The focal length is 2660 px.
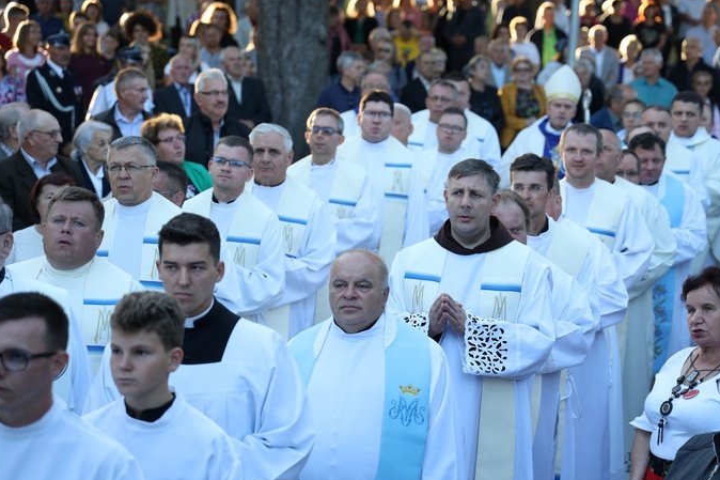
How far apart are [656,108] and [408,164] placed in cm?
251

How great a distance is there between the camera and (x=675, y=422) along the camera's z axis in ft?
38.9

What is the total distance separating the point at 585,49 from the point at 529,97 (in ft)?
12.4

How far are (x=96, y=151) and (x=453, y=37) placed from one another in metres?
17.2

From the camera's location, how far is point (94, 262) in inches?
510

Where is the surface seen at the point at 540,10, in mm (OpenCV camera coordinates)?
(2375, -3030, 35115)

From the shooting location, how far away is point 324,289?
19.9 m

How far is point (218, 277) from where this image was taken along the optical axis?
10.4 metres

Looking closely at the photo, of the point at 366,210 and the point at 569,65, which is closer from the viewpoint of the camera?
the point at 366,210

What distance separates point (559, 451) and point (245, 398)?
5.78 meters

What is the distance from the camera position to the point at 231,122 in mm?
21833

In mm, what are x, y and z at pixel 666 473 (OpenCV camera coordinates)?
(1372, 1044, 11931)

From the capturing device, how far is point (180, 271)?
1010 cm

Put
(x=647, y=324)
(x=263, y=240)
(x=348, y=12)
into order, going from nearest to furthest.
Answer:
(x=263, y=240) < (x=647, y=324) < (x=348, y=12)

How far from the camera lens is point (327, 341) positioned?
11594 mm

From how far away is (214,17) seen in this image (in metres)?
30.0

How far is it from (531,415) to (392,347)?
284cm

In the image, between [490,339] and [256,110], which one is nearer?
[490,339]

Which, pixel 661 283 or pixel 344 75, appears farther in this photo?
pixel 344 75

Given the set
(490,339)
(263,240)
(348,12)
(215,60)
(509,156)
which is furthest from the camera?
(348,12)

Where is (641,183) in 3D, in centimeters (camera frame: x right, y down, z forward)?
(220, -44, 2083)

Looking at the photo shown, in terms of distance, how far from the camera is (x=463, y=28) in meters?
36.2

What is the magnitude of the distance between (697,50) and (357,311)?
72.0 ft
